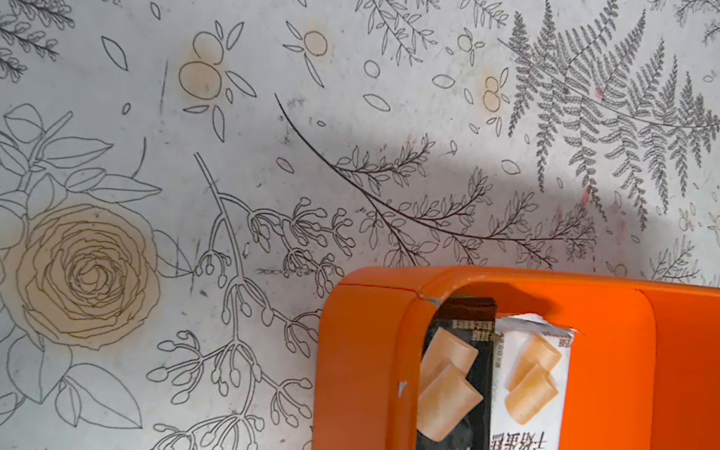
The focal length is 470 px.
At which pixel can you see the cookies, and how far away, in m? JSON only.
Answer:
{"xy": [528, 407], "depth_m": 0.183}

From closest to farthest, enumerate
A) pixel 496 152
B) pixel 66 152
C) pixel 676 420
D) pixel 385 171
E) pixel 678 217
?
pixel 66 152, pixel 385 171, pixel 496 152, pixel 676 420, pixel 678 217

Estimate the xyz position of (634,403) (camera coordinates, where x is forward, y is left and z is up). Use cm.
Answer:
(23.5, -13.7, -8.5)

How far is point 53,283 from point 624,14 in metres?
0.269

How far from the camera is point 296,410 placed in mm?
159

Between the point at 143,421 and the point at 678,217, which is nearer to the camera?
the point at 143,421

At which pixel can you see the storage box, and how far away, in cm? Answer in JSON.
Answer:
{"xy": [716, 436], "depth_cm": 21.4}

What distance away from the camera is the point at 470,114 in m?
0.201

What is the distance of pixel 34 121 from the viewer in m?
0.131

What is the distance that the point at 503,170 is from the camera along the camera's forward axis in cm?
20.7

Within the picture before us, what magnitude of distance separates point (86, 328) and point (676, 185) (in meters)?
0.283

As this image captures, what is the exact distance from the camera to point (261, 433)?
153mm

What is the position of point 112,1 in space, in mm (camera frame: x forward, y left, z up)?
(142, 73, 60)

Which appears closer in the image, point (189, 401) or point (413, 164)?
point (189, 401)

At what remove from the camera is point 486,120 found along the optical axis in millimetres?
204

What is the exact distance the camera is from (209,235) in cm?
15.0

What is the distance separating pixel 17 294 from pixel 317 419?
97mm

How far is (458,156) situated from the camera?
0.197m

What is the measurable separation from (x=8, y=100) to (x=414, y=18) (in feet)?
0.453
